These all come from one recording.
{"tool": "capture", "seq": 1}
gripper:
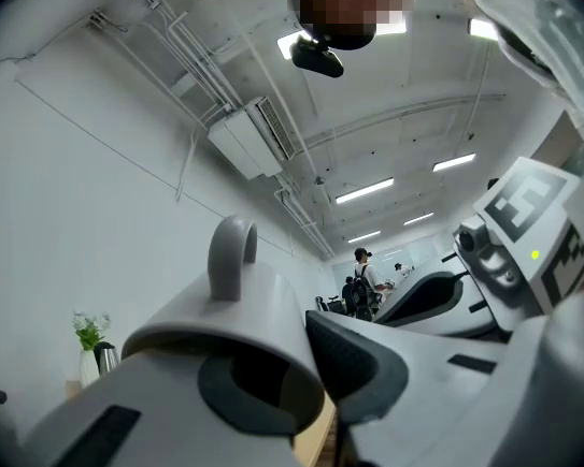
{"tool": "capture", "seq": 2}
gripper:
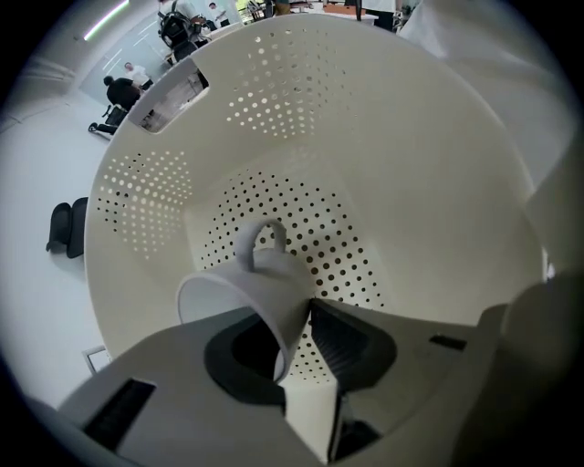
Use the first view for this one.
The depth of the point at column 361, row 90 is 5.6 ft.
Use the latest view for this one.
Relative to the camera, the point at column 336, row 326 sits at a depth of 0.2 ft.
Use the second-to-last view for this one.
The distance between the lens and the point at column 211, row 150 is 6.2 ft.
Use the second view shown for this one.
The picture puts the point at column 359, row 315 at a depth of 0.2 ft.
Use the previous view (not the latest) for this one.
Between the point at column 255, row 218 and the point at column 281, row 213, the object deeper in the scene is the point at column 281, row 213.
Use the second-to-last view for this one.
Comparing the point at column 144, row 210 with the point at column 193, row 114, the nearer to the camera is the point at column 144, row 210.
